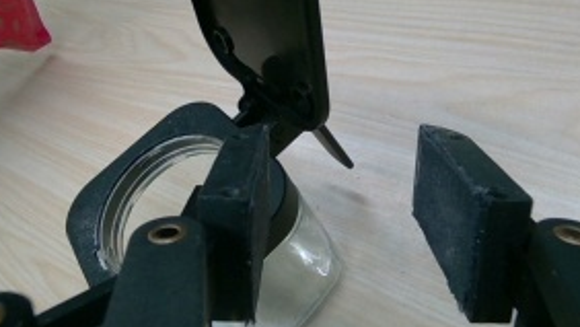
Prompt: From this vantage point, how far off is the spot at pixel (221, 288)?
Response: 7.7cm.

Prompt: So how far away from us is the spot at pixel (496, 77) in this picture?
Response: 23.6cm.

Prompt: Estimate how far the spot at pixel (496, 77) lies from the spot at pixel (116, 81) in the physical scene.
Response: 27.7cm.

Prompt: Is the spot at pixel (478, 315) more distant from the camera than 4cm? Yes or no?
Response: Yes.

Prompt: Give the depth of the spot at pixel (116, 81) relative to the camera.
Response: 35.5cm.

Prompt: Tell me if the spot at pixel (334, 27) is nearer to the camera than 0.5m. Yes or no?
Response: Yes.

